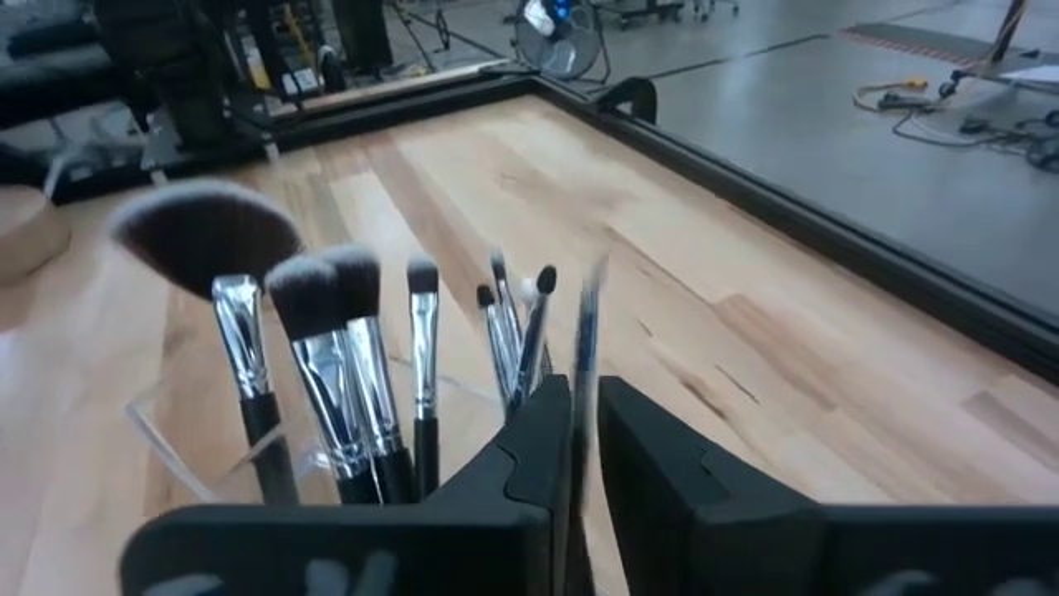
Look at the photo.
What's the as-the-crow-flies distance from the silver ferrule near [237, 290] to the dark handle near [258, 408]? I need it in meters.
~0.04 meters
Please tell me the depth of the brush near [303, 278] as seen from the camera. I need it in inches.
~7 inches
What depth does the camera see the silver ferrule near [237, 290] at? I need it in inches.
~8 inches
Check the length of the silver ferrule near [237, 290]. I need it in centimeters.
~5 centimeters
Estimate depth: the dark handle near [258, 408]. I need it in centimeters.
~20 centimeters
